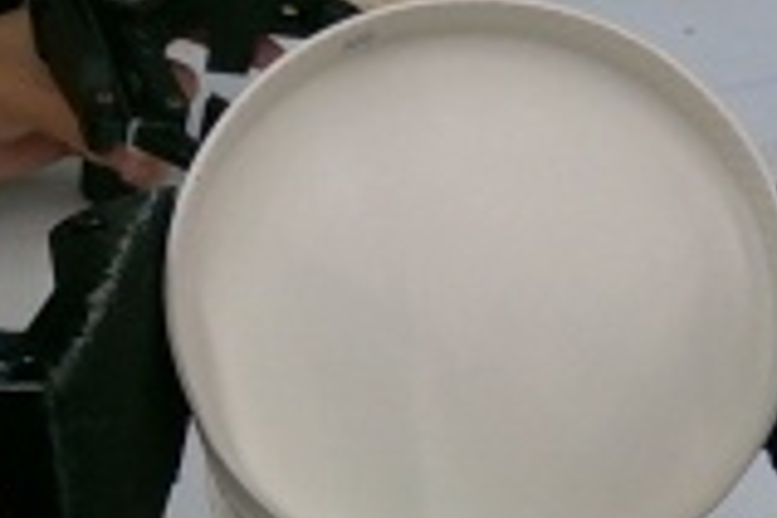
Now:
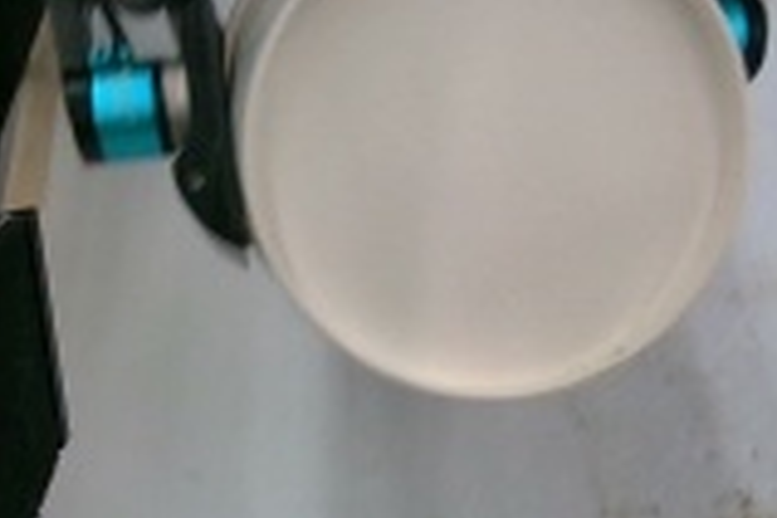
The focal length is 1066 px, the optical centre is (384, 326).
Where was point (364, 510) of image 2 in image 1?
out of view
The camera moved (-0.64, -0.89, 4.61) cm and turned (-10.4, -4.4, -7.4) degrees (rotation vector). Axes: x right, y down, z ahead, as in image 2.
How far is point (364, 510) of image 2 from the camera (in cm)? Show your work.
Match in image 1: out of view, so can't triangulate
Estimated depth ~ 25.0 cm
